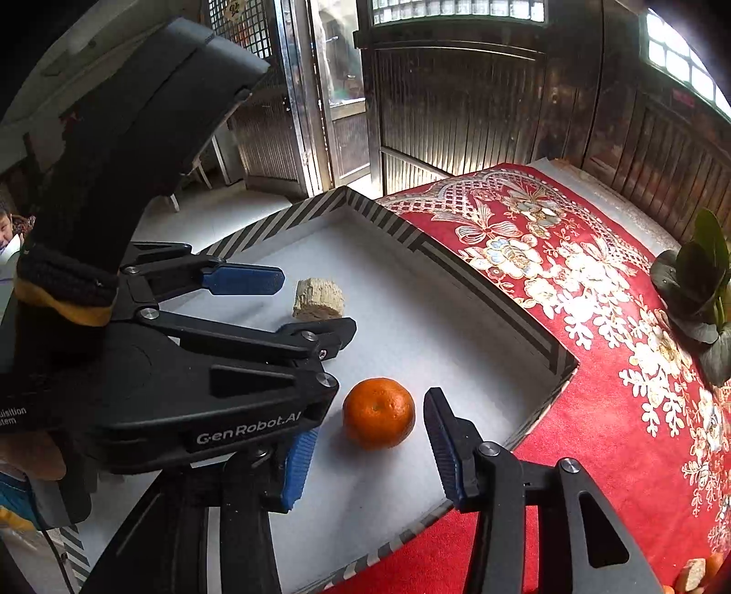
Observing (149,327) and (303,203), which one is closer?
(149,327)

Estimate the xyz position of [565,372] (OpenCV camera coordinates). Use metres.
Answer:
(0.104, 0.025, 0.120)

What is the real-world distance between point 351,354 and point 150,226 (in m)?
2.929

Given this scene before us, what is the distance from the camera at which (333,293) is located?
6.33 inches

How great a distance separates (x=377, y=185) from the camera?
3.672 ft

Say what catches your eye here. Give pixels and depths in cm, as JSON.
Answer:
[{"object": "tangerine", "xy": [379, 413], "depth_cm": 11.6}, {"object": "chunk", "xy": [318, 299], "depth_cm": 15.7}, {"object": "tray floor", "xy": [411, 329], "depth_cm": 17.2}]

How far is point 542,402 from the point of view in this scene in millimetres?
129

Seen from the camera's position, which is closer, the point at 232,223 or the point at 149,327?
the point at 149,327

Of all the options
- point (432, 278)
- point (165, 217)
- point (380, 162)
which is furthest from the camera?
point (165, 217)

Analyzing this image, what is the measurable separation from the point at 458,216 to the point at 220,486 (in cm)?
26.7

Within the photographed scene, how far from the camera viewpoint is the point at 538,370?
0.139 m

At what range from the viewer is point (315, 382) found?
0.085 m

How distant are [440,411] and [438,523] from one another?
6.5 cm

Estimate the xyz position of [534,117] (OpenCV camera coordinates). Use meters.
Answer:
(0.357, -0.445, 0.399)

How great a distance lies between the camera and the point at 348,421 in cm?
12.1

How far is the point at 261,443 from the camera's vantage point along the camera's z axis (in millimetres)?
75

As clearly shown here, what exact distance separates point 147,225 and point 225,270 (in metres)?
2.962

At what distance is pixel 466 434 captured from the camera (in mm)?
84
